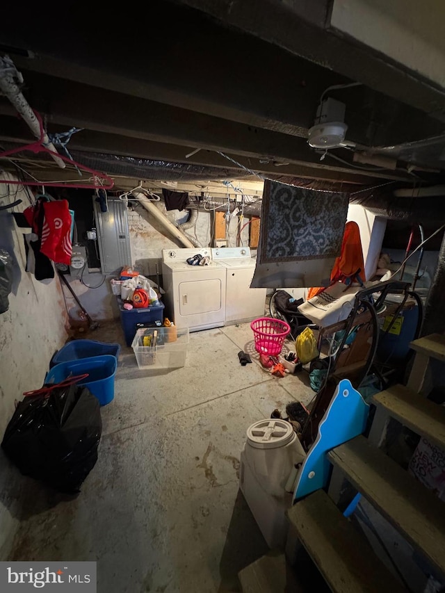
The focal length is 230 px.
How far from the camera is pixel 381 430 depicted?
101 centimetres

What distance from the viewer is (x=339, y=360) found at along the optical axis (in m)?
2.17

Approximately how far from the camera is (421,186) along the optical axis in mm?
1789

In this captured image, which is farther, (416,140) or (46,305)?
(46,305)

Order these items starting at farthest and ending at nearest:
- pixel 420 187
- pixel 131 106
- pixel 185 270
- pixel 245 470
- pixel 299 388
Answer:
pixel 185 270 > pixel 299 388 > pixel 420 187 > pixel 245 470 > pixel 131 106

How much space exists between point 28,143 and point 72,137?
207 millimetres

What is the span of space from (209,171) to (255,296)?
2325 millimetres

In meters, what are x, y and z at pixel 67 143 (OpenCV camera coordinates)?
(-0.80, -0.80, 1.19)

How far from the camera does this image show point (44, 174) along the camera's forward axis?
7.12 feet

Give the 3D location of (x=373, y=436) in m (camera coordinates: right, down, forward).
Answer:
(0.69, 0.64, 1.04)

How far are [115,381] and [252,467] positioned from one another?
5.76 feet

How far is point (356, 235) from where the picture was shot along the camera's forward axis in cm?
233

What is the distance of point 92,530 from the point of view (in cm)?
126

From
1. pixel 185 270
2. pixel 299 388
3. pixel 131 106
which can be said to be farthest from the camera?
pixel 185 270

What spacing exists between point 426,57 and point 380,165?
868 millimetres

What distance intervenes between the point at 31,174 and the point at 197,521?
3029mm

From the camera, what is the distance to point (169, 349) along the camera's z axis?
2582 millimetres

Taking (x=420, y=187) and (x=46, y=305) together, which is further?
(x=46, y=305)

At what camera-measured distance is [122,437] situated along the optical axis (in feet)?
5.90

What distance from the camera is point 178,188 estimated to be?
285cm

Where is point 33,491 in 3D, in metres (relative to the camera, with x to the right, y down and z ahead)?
(-1.17, 1.21, 1.42)

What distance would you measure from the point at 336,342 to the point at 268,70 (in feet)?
7.29
